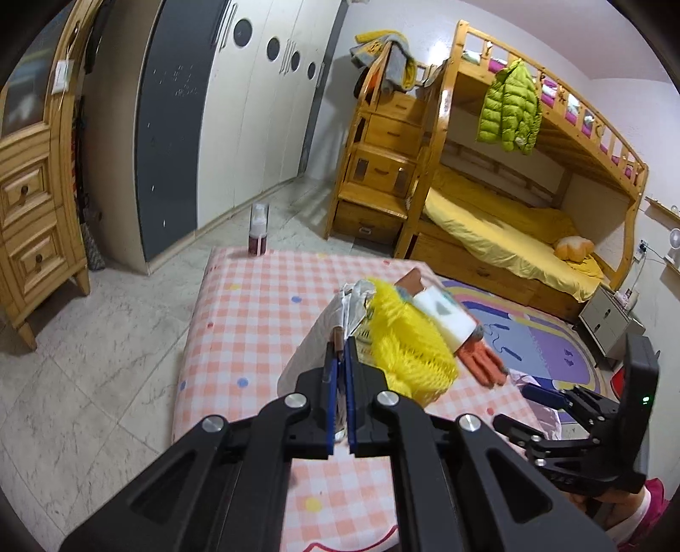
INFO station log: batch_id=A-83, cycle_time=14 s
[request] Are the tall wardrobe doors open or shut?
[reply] The tall wardrobe doors are shut.
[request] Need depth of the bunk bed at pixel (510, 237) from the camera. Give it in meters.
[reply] Around 1.45 m
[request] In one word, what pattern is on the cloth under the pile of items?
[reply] Checked
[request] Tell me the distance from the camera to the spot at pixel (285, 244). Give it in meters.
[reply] Around 1.40 m
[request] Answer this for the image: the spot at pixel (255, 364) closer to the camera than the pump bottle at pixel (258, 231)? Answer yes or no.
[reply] Yes
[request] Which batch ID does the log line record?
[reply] A-83
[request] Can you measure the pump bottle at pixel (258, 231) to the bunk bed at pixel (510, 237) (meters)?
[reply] Around 1.65 m
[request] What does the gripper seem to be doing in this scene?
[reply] Handling items piled on a table
